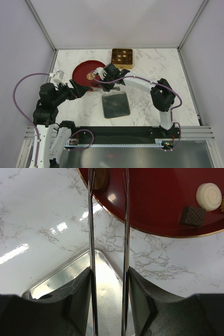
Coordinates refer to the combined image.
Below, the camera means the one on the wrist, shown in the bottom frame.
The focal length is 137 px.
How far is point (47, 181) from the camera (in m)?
0.218
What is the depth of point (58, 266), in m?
0.243
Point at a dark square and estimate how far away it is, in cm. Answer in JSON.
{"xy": [192, 215], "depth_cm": 18.5}
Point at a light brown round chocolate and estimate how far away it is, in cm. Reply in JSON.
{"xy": [102, 178], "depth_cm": 18.6}
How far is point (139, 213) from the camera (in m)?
0.204
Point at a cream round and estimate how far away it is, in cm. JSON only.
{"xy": [209, 196], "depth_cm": 18.0}
